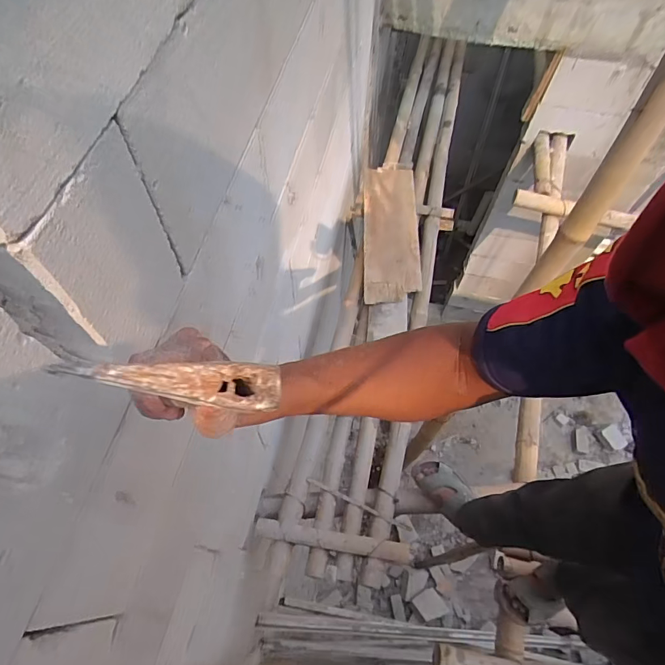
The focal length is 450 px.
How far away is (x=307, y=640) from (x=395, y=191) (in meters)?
2.05

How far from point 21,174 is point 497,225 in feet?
8.51

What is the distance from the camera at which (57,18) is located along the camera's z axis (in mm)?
250

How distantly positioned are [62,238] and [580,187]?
2.44 m

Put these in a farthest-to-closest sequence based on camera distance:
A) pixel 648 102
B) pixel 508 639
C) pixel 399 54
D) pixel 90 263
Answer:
pixel 399 54 > pixel 508 639 > pixel 648 102 > pixel 90 263

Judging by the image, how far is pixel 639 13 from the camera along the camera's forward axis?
1.59 m

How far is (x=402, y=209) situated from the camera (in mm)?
1767

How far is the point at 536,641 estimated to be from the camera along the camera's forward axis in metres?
1.15

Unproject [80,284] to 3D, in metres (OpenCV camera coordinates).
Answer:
(-0.178, -0.034, 0.315)

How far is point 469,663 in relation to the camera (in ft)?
3.48

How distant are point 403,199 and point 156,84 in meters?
1.53

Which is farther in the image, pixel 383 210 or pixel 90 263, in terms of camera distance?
pixel 383 210

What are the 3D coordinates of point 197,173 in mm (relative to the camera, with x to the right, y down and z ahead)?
(-138, -164, 459)

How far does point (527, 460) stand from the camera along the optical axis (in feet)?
4.14

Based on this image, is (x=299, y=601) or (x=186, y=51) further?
(x=299, y=601)

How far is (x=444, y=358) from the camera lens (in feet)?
1.37

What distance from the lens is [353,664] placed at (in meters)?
2.37

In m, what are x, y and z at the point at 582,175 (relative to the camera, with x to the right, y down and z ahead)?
(1.206, -0.757, 2.154)

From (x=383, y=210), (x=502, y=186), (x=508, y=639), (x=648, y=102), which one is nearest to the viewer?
(x=648, y=102)

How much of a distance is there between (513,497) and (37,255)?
0.93 meters

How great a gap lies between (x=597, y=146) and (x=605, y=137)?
0.04 metres

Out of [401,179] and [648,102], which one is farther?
[401,179]

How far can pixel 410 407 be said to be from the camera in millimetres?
423
